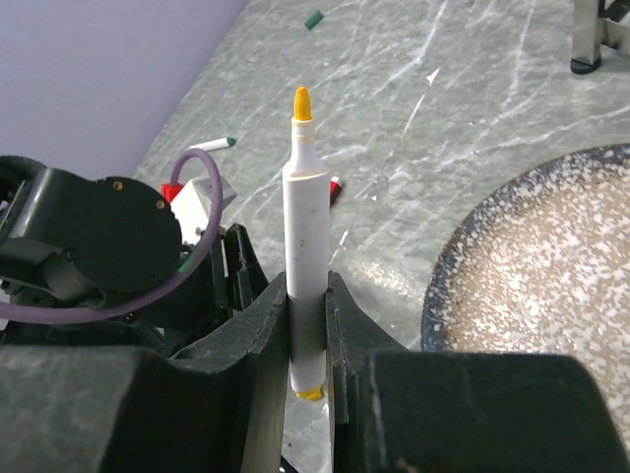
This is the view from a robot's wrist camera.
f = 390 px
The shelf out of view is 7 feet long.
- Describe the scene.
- A dark gripper holds an uncapped white marker upright, with its yellow-orange tip pointing up. Behind it is a grey, marble-patterned surface with a few small items scattered on it, including a white marker with a green end. Black robot parts with a purple cable are on the left, and a round, speckled brown object with a dark rim is on the right.
- Now find how far the spot at x=579, y=176 is from the white pen located at x=303, y=227. Give it in cm.
- Around 28.2 centimetres.
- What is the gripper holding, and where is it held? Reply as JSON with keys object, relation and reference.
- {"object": "white marker", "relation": "between", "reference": "gripper fingers"}
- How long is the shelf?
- The shelf is 7 feet long.
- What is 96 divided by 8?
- 96 divided by 8 is 12.
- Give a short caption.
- Robot gripper holding an uncapped marker
